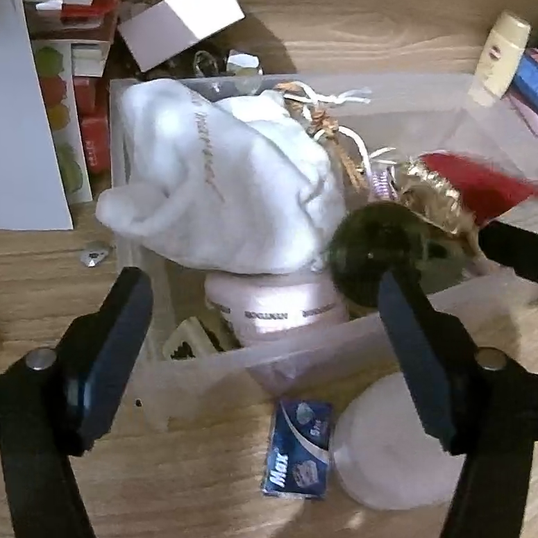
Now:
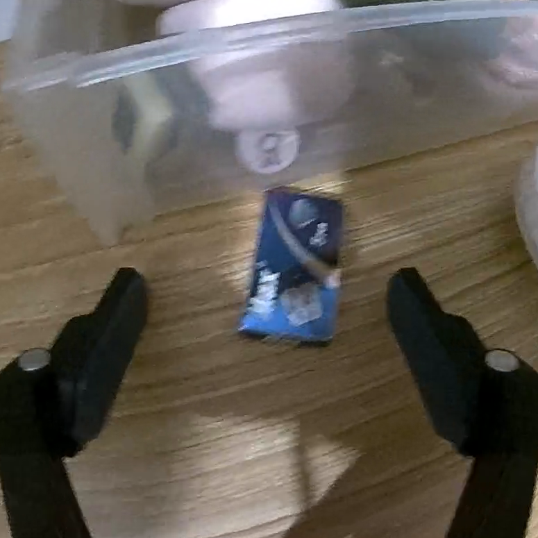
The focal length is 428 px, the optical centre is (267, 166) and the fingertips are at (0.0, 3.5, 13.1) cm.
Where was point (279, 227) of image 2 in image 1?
[288, 425]
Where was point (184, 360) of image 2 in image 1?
[219, 510]
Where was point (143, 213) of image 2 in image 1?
[188, 410]
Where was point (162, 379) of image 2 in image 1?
[202, 522]
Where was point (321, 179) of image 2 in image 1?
[316, 386]
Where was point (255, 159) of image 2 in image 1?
[272, 380]
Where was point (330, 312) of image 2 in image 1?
[324, 478]
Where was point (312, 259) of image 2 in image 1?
[311, 445]
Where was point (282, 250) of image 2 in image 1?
[290, 440]
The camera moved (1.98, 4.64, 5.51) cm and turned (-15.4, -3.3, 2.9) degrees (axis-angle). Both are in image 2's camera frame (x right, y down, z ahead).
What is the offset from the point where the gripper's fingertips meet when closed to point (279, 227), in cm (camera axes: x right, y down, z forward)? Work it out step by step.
Same point in image 1: (288, 425)
Lens distortion: too large to triangulate
Estimated depth ~ 13.3 cm
Right of the camera = (x - centre x) * depth / focal length = (279 - 267) * 13.3 / 428 = 0.4 cm
Down from the camera = (y - centre y) * depth / focal length = (227 - 166) * 13.3 / 428 = 1.9 cm
Offset = (right, down, depth) - fingertips = (0.4, 1.9, 13.3) - (0.0, 3.5, 13.1) = (0.4, -1.6, 0.2) cm
Between the fingers? maybe
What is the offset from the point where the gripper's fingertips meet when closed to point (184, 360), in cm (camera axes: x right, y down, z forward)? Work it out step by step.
Same point in image 1: (219, 510)
Lens distortion: significant, but it mostly cancels in the depth
Corrected for the turn = (219, 510) rotated by (15.4, 3.3, -2.9) degrees = (261, 351)
Disparity in x = 261 - 184 = 77 px
Pixels from centre = 261 - 267 = -6 px
Depth = (focal length * move right - pixels from centre * move ahead) / disparity = (428 * 1.98 - (-6) * 5.51) / 77 = (847.44 - (-33.06)) / 77 = 880.5 / 77 = 11.4 cm
Right of the camera ~ -2.4 cm
Down from the camera ~ 5.7 cm
Offset = (right, down, depth) - fingertips = (-2.4, 5.7, 11.4) - (0.0, 3.5, 13.1) = (-2.4, 2.2, -1.7) cm
Between the fingers? maybe
